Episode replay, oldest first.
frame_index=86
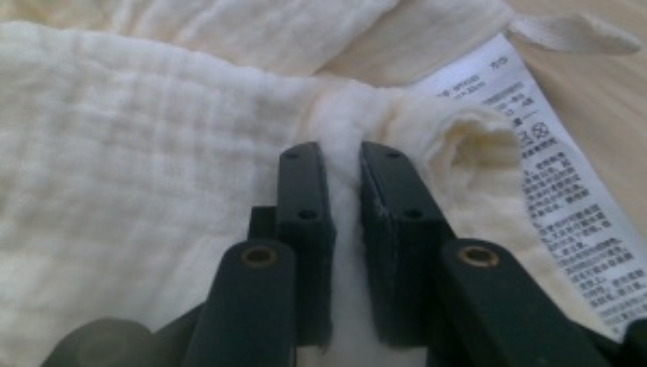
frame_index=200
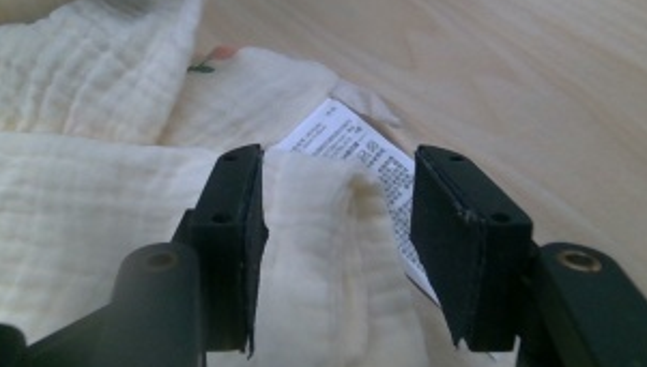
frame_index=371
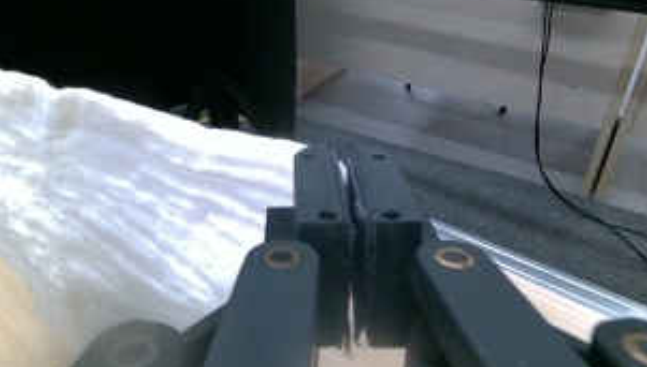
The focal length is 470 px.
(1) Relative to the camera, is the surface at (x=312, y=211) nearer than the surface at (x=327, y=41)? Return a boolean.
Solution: True
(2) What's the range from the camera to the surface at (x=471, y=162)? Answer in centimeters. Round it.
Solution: 162
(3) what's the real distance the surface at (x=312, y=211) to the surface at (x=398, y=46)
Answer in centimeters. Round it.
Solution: 154
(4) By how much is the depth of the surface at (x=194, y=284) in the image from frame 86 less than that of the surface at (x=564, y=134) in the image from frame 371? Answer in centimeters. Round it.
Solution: 160
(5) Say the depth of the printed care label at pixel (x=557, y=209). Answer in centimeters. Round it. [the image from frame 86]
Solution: 9
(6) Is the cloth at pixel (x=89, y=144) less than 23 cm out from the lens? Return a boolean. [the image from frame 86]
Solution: True
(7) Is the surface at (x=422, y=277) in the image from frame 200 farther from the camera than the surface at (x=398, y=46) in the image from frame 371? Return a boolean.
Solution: False
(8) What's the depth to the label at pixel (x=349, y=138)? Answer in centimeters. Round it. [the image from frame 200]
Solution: 16
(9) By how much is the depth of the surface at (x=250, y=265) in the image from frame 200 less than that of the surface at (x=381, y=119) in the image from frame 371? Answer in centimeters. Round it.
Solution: 180
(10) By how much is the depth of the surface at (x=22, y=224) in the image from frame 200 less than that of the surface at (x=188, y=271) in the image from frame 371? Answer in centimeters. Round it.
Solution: 4
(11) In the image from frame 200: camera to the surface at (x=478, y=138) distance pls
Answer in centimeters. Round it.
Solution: 16
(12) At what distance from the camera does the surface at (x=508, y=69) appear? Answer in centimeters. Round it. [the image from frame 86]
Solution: 11
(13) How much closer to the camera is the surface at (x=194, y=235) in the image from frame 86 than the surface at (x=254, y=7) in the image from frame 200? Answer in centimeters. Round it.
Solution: 12
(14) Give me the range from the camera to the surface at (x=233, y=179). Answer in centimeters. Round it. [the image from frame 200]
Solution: 8
